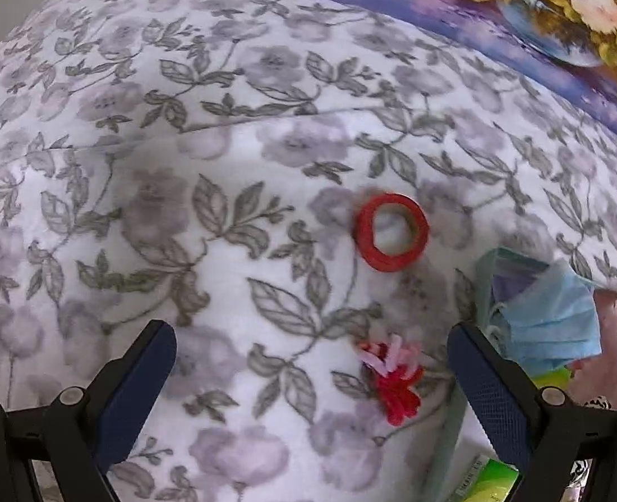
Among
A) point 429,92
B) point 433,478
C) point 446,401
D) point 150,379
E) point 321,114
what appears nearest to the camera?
point 150,379

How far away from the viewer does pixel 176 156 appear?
263 millimetres

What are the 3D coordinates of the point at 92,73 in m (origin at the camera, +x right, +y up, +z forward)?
(-0.248, 0.197, 0.299)

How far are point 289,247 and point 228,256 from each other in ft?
0.148

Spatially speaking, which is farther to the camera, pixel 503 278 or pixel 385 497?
pixel 503 278

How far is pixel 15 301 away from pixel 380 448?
312mm

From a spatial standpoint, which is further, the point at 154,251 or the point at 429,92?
the point at 429,92

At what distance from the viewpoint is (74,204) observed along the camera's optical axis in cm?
24.7

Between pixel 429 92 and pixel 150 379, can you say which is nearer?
pixel 150 379

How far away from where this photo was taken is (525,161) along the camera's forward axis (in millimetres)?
295

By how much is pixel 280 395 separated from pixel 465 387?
14.7 cm

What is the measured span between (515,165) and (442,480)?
290mm

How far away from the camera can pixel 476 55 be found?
0.351 m

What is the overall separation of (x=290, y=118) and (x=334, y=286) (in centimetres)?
14.2

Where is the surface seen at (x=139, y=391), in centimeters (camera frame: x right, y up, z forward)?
(-4.9, -4.1, 8.6)

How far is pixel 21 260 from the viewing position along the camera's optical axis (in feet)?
0.741

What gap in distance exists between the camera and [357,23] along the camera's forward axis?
34.8 cm

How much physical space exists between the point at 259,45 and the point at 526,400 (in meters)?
0.379

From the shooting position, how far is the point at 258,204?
10.28 inches

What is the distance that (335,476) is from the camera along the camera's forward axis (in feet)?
0.657

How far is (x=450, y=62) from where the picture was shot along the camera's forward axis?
340mm

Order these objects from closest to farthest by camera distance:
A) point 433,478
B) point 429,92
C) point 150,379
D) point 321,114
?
point 150,379
point 433,478
point 321,114
point 429,92

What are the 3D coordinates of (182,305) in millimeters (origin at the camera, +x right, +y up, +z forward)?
(-89, -40, 231)
